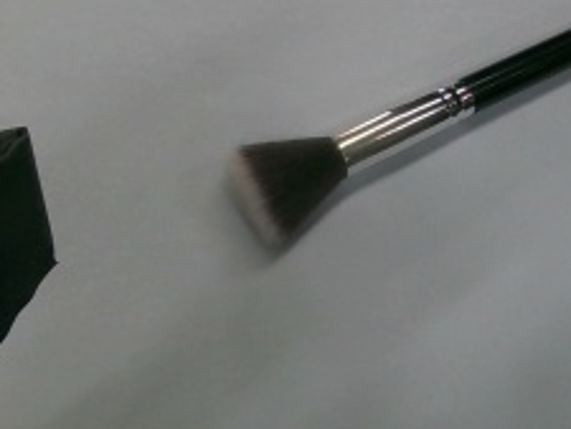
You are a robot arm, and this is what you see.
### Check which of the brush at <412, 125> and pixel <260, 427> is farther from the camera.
the brush at <412, 125>

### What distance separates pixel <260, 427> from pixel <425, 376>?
0.045 m

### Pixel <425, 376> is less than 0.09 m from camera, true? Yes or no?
no

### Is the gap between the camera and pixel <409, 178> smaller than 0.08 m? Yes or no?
no

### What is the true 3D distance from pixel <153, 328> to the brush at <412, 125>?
0.095 m

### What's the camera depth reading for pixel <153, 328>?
0.150 m

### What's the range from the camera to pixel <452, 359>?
0.149 m

